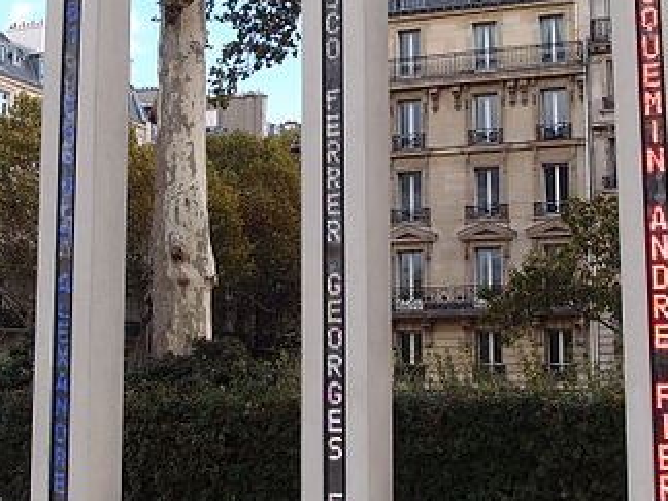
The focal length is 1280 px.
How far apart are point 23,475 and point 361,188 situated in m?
5.69

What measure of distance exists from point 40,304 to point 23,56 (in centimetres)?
5562

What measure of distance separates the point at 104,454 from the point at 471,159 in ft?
138

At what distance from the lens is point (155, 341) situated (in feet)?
49.8

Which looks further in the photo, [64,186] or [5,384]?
[5,384]

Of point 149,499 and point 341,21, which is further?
point 149,499

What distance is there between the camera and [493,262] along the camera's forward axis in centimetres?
5024

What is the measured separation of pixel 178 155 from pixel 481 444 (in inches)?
228

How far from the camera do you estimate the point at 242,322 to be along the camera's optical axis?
56823 mm

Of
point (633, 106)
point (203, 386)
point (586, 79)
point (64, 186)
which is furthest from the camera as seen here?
point (586, 79)

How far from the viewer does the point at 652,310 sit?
346 inches

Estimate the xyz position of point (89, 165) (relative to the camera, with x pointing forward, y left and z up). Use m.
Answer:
(10.89, 2.07, 0.72)

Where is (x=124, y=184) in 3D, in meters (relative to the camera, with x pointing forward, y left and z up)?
(11.39, 1.85, 0.59)

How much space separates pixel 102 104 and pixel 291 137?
155ft

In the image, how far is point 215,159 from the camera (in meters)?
52.9

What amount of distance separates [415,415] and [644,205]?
144 inches

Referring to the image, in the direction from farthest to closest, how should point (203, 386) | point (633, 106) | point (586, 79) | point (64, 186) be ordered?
point (586, 79) → point (203, 386) → point (64, 186) → point (633, 106)

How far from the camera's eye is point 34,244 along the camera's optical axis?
153 feet

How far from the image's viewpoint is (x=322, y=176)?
987 centimetres

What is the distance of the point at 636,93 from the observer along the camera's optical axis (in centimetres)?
902

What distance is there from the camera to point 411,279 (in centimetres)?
5125

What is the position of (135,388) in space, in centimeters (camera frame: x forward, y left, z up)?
(1313, 202, -140)
